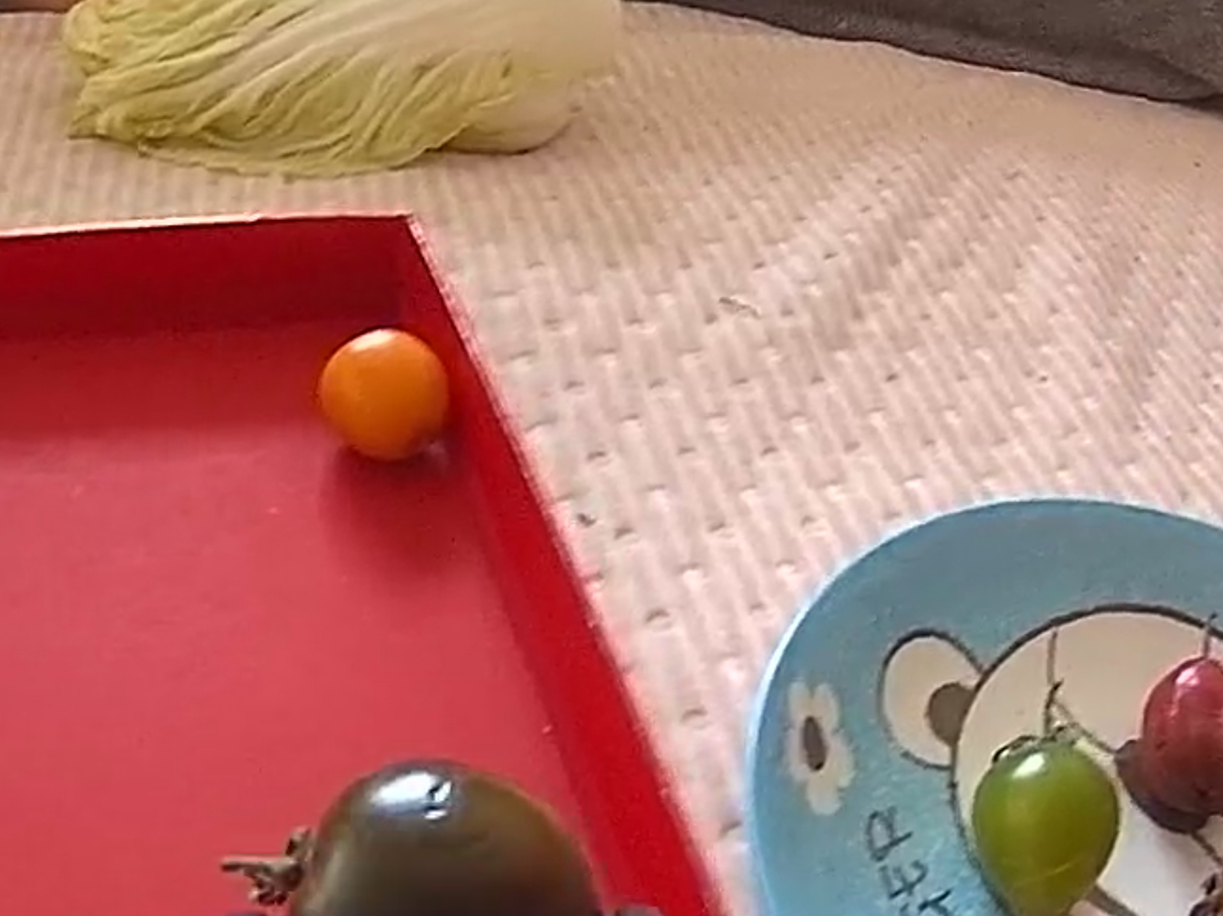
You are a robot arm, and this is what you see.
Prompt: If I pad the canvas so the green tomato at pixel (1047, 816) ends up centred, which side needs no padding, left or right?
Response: left

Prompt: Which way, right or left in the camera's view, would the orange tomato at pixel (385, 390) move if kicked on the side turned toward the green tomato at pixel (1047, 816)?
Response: left

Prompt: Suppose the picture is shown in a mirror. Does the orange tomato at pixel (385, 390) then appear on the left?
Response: no

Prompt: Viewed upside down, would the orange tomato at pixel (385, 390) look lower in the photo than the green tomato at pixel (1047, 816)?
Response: yes

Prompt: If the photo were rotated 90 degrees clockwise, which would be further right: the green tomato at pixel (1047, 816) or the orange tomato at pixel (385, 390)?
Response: the orange tomato

